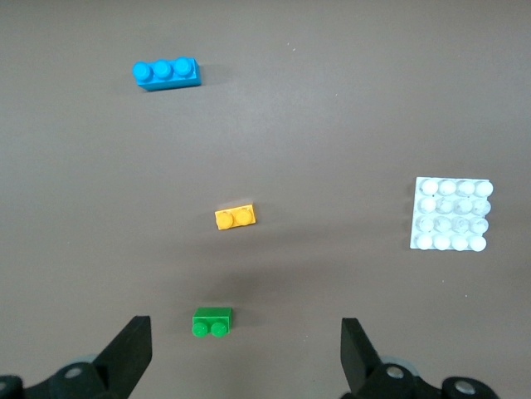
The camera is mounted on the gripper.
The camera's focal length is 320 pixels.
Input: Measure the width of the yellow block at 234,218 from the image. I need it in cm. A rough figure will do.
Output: About 3 cm across.
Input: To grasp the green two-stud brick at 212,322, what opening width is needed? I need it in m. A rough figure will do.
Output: The green two-stud brick at 212,322: about 0.07 m.
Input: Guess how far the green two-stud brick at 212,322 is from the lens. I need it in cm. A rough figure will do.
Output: Estimated at 56 cm.
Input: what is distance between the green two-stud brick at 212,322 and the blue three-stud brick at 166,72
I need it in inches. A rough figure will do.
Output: Approximately 16 in.
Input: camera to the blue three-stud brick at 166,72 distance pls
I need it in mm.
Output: Roughly 486 mm.
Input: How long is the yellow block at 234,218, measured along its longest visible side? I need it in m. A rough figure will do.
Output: Roughly 0.06 m.
